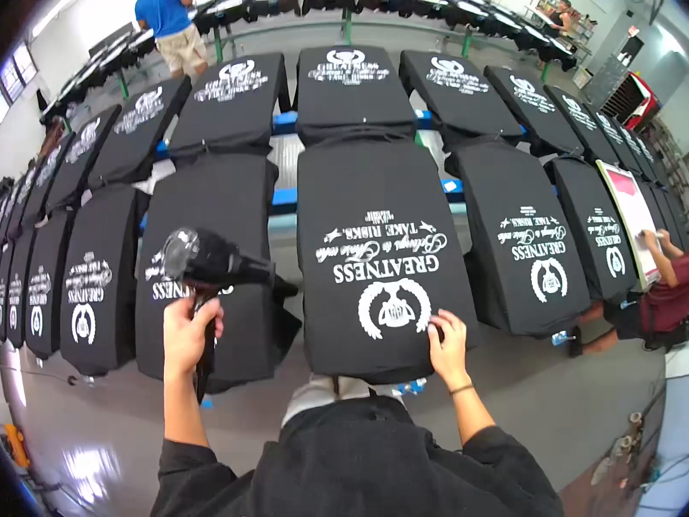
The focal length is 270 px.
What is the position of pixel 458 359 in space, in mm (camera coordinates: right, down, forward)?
(226, 204, 466)

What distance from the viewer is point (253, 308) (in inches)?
23.63

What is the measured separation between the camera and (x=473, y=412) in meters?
0.391

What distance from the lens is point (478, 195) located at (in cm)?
70.4

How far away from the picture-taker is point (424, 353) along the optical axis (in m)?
0.574

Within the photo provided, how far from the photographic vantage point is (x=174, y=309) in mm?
309

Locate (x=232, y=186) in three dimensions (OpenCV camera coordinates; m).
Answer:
(-0.322, -0.205, 0.695)

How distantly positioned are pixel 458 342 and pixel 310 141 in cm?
70.2

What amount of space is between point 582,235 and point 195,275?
116.1 centimetres

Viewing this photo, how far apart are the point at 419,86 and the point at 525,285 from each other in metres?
0.915

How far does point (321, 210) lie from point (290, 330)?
1.121 ft

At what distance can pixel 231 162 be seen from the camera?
28.58 inches

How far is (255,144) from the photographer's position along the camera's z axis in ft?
2.492

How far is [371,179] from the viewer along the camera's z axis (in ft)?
2.268

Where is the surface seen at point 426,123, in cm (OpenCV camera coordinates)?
(31.2, -53.2, 90.7)

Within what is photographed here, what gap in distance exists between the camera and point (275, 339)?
0.629m
